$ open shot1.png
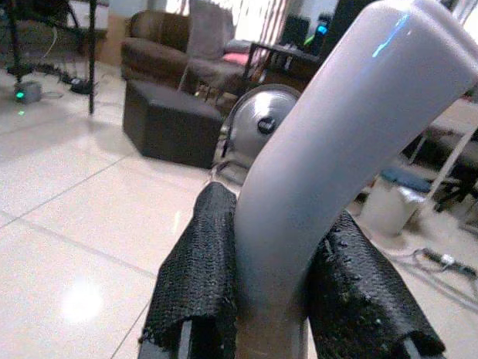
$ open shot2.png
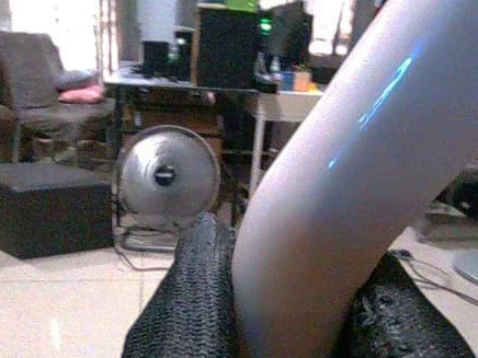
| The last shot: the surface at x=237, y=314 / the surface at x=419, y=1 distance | 2 inches |
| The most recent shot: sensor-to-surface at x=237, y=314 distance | 3 inches |
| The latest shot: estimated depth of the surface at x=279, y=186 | 3 inches |
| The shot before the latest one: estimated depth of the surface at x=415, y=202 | 53 inches |
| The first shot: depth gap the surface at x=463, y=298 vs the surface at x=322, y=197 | 44 inches |
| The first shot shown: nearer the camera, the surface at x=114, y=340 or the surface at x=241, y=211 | the surface at x=241, y=211 |
